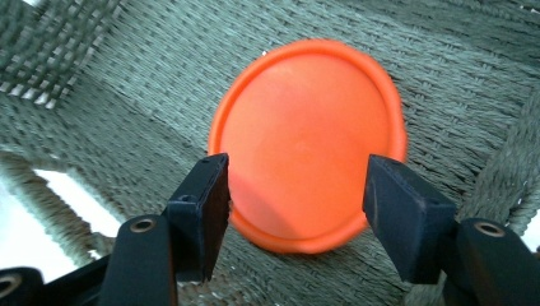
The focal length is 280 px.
farther from camera (the spot at [269, 246] vs the spot at [82, 37])	spot at [82, 37]
viewer distance to the plate seen at [308, 137] (cm)	19.8
farther item, the spot at [293, 145] vs the spot at [184, 191]	spot at [293, 145]
camera-nearest of the spot at [126, 143] and the spot at [319, 52]	spot at [319, 52]
distance from camera to the spot at [366, 58] (cm)	19.1
the spot at [126, 143] → the plate seen at [308, 137] length (cm)	18.2
direct distance the spot at [319, 52]–the spot at [293, 145] (cm)	7.2
